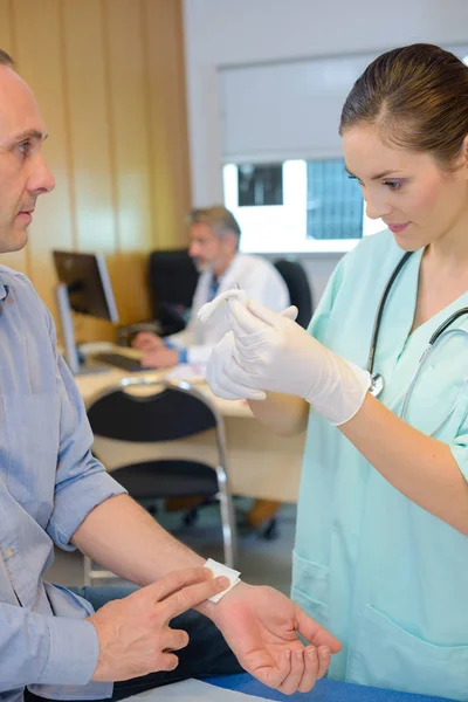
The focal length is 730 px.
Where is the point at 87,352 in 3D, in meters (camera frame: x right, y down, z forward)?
(-0.70, 0.01, 3.45)

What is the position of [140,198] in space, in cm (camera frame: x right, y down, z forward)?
(-58, -95, 451)

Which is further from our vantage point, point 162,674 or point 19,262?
point 19,262

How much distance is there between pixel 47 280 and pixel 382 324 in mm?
2672

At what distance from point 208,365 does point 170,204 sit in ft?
12.4

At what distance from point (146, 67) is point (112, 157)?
2.34 ft

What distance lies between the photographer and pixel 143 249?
15.0ft

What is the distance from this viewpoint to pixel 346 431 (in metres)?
1.04

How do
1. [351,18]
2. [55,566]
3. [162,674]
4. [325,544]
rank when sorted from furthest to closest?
1. [351,18]
2. [55,566]
3. [325,544]
4. [162,674]

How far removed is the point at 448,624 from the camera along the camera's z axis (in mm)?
1100

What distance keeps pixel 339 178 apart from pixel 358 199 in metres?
0.18

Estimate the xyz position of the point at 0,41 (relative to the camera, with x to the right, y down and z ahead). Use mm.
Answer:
(-1048, -1390, 3258)

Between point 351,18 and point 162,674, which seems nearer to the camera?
point 162,674

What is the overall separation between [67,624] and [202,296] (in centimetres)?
291

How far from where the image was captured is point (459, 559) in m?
1.10

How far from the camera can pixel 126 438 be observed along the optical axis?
101 inches

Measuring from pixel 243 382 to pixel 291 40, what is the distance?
3.87 meters

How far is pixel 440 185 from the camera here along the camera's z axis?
1.09 m

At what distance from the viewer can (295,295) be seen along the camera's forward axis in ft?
11.5

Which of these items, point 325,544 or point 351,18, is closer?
point 325,544

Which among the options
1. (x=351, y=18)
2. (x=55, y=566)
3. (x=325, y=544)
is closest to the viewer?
(x=325, y=544)

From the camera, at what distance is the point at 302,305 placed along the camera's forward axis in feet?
11.3

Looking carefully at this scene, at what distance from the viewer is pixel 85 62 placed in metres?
3.89
